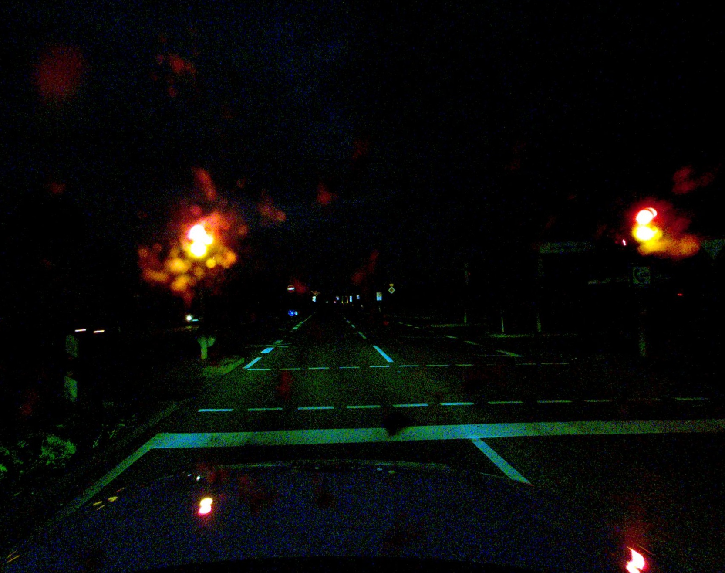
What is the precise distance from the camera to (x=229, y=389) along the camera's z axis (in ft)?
23.8

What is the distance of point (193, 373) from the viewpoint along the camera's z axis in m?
8.71

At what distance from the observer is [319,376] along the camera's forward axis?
8500 millimetres

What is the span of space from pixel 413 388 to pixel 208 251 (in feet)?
21.0

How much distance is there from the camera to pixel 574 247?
61.3 ft

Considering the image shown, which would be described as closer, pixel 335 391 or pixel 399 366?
pixel 335 391

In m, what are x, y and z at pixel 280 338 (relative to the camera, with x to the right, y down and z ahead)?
(-3.60, 2.24, 18.18)

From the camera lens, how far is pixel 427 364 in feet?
33.9

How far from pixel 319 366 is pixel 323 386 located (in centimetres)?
250

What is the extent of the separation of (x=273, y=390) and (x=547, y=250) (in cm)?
1490

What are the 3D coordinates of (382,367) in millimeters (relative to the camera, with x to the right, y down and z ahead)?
(452, 1827, 9666)

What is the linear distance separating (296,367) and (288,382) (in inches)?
77.7

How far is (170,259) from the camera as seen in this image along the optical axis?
112 feet

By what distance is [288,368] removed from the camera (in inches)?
378

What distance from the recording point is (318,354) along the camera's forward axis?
12415 millimetres

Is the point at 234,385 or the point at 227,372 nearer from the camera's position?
the point at 234,385

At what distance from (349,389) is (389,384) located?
2.90ft

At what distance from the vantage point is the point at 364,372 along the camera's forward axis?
9.09 m

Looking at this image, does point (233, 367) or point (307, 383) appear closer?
point (307, 383)

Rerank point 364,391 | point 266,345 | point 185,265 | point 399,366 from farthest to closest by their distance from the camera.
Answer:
1. point 266,345
2. point 185,265
3. point 399,366
4. point 364,391

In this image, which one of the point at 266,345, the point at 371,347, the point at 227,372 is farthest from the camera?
the point at 266,345

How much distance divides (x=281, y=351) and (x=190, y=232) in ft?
15.9

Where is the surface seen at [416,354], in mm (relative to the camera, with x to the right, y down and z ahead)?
(1490, 1891, 12005)
